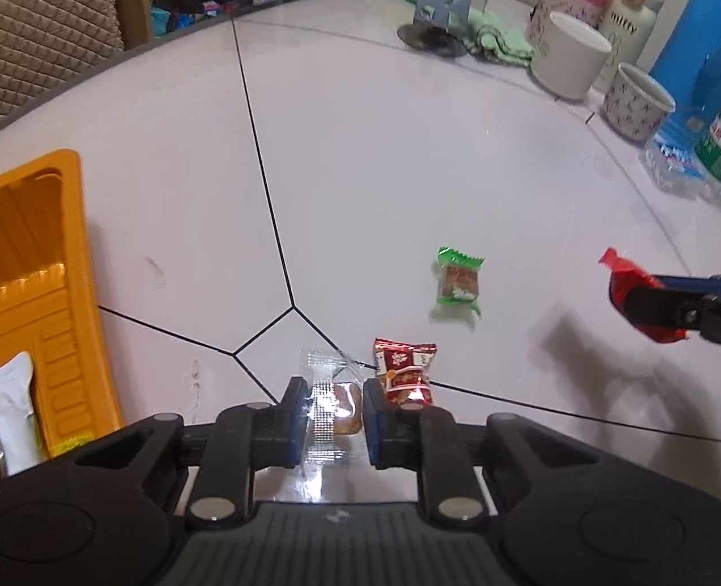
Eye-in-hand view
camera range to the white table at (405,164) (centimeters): 32
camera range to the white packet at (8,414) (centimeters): 15
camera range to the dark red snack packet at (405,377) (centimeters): 21
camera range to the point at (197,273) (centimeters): 24
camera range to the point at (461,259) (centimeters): 26
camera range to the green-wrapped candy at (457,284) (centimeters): 25
